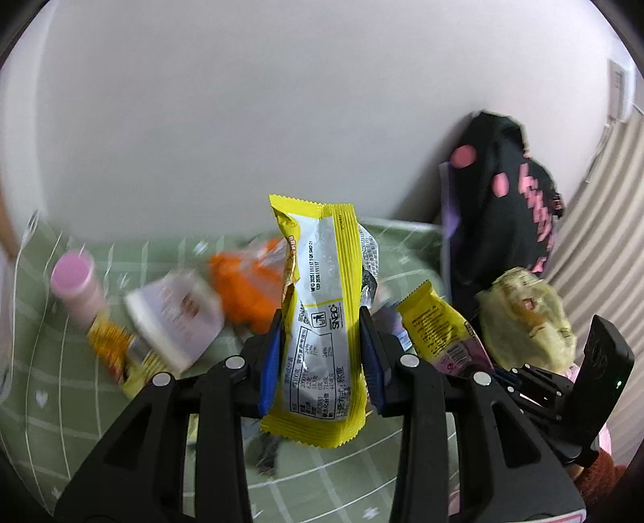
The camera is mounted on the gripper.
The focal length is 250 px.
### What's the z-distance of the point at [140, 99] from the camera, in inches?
Approximately 5.8 inches

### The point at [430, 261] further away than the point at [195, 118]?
Yes

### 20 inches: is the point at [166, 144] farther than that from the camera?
No

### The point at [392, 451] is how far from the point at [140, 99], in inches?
Approximately 17.0 inches

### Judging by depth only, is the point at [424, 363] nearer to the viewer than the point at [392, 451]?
Yes

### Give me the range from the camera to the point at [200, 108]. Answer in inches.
Approximately 7.3 inches

